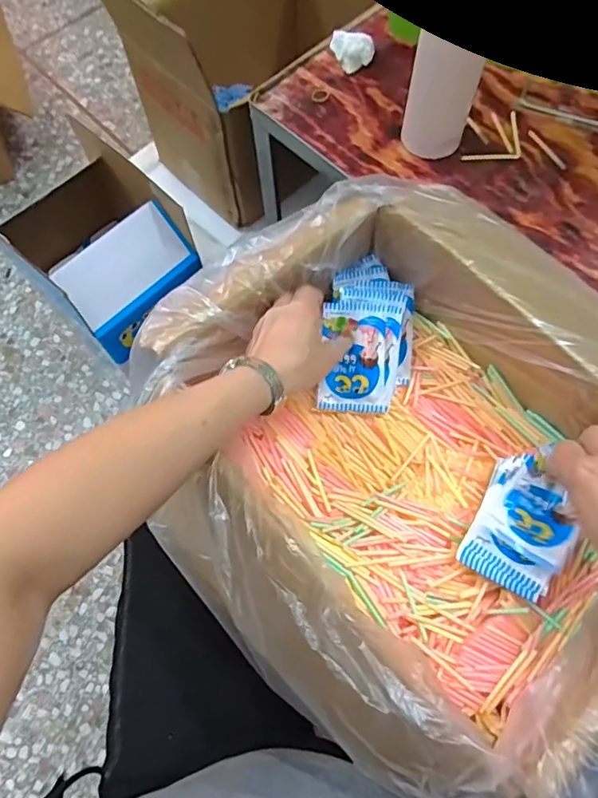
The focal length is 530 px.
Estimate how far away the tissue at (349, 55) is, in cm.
65.5
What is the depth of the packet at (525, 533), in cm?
45.3
